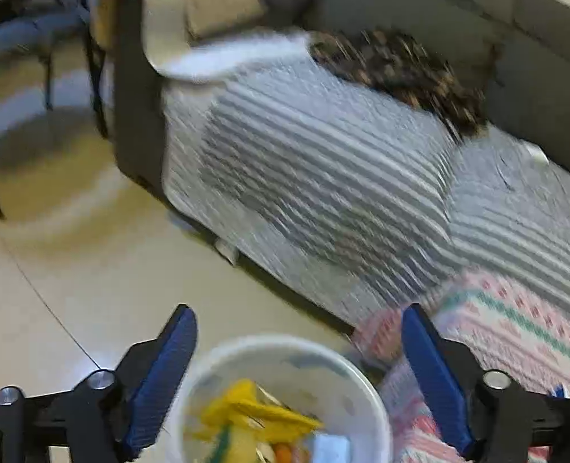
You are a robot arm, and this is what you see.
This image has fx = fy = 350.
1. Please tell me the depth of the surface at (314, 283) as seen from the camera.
~24.4 inches
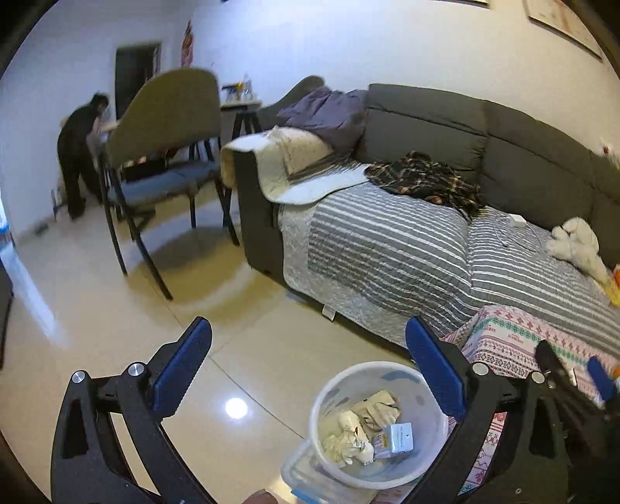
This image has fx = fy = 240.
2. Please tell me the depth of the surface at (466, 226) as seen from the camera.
~22.6 inches
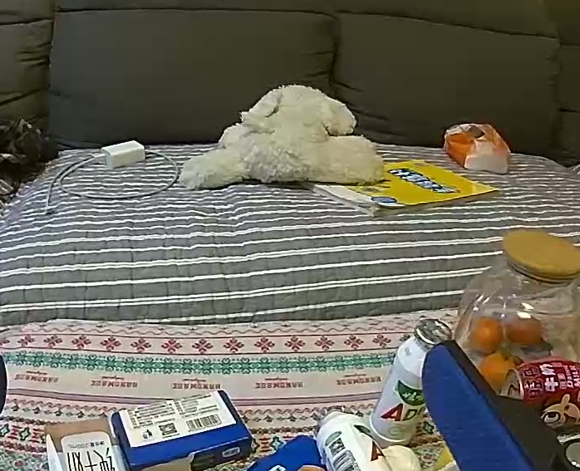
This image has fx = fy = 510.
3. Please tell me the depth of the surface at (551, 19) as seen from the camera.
~42.4 inches
